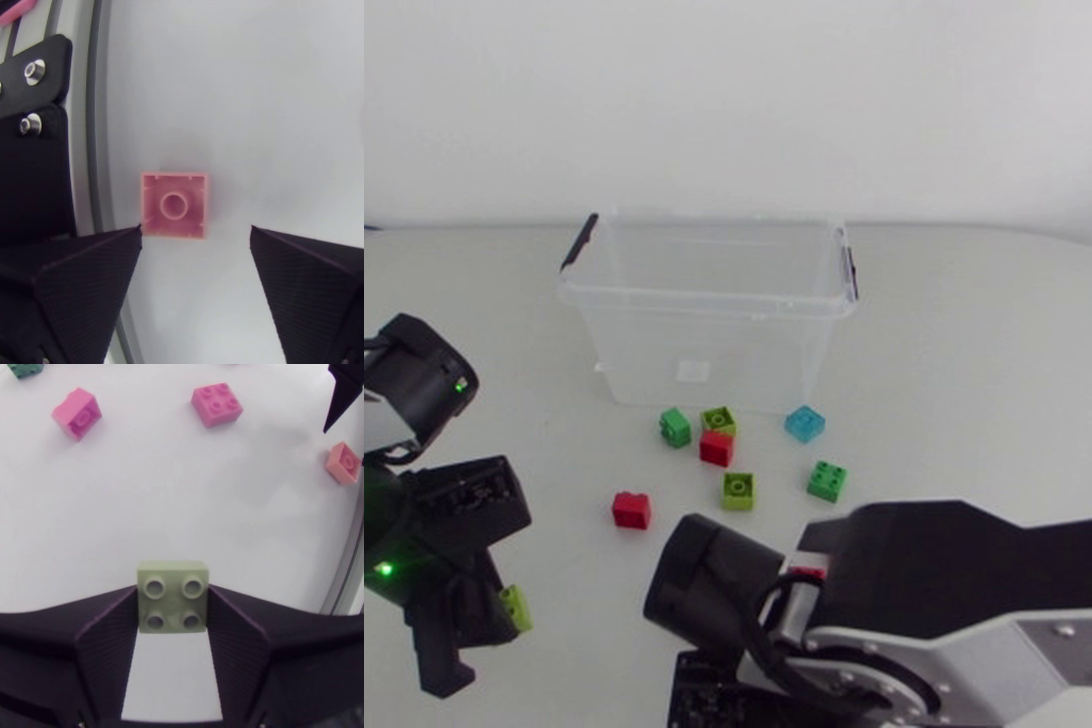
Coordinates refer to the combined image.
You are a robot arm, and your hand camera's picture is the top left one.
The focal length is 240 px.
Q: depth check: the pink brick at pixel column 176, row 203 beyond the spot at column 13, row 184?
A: yes
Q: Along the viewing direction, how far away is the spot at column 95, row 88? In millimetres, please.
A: 128 millimetres
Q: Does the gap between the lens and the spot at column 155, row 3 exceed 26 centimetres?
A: no
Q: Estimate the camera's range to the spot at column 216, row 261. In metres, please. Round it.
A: 0.13 metres
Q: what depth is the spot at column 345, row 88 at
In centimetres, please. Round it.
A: 11 centimetres
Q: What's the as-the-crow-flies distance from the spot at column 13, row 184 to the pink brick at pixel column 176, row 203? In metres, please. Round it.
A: 0.07 metres
